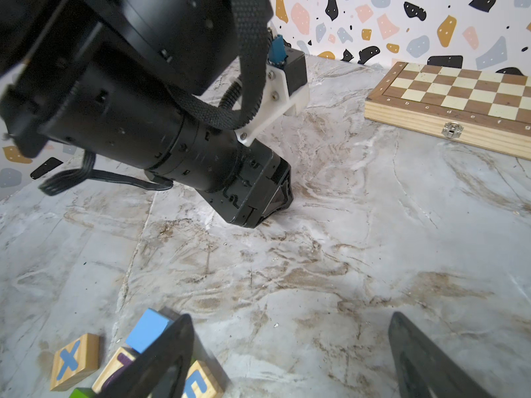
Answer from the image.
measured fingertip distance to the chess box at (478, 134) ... 0.307 m
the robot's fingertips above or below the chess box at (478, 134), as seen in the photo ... below
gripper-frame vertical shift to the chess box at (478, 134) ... up: 0.031 m
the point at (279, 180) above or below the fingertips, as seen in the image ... above
